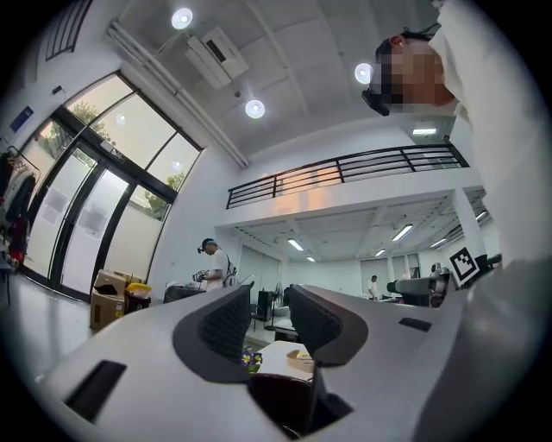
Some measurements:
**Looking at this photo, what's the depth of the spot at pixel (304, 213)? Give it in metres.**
Estimated at 2.315 metres.

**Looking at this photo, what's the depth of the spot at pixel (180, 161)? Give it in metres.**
Estimated at 2.786 metres.

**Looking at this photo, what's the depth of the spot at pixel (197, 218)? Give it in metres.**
Estimated at 2.843 metres.

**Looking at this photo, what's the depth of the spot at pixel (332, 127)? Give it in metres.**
Estimated at 2.978 metres.

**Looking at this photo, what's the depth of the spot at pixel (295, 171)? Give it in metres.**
Estimated at 3.027 metres.

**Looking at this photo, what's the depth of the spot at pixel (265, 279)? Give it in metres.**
Estimated at 4.899 metres.

